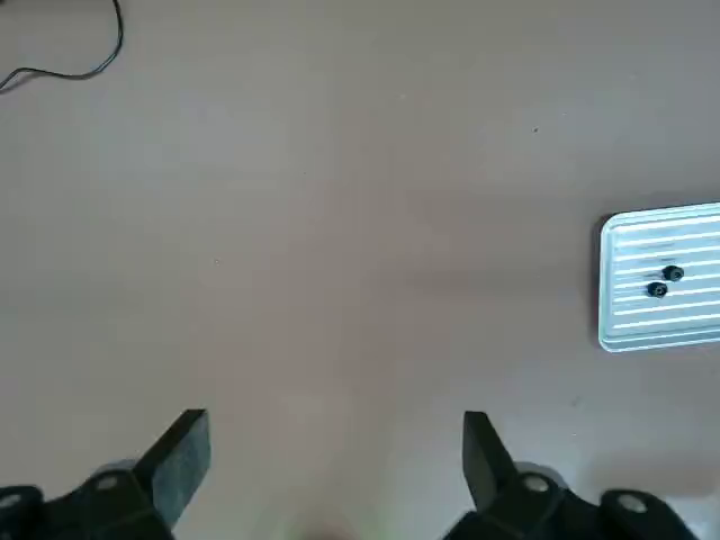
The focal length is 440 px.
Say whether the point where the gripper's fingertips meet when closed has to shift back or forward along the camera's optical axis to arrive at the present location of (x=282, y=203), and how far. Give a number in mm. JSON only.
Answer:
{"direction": "forward", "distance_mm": 416}

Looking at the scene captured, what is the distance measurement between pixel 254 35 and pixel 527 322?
1.701 feet

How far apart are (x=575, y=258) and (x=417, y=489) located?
42.3 centimetres

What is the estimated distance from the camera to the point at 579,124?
0.56 m

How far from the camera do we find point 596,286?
608 millimetres

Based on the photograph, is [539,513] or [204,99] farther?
[204,99]

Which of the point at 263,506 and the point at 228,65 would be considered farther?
the point at 263,506

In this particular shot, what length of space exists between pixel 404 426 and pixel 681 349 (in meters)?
0.42

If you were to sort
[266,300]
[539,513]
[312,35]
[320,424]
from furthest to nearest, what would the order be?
[320,424]
[266,300]
[312,35]
[539,513]

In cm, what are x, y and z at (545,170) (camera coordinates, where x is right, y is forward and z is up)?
(24.0, 56.9, 13.9)

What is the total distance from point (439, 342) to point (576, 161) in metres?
0.30

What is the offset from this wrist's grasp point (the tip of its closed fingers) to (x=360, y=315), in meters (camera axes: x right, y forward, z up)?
(0.006, 0.455, -0.004)

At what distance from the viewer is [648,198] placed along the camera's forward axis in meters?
0.58

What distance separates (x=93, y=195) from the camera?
0.56m

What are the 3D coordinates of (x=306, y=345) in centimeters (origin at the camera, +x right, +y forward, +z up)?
(-7.8, 62.0, -9.9)

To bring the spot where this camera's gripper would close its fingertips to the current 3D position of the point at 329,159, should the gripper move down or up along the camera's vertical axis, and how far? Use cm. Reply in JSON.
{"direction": "up", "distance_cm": 20.1}

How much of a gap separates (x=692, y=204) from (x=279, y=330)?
589mm

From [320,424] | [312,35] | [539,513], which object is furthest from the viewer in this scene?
[320,424]

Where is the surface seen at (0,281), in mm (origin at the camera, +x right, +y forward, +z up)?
(-491, 588, -8)

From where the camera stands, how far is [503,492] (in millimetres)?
95

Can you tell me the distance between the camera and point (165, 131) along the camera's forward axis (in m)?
0.55

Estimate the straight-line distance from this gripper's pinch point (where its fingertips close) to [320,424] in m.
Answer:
0.53

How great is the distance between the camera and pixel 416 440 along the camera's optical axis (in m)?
0.66

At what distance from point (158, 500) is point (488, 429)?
0.09 m

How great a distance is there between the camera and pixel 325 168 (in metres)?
0.56

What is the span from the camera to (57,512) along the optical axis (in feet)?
0.31

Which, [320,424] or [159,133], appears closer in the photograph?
[159,133]
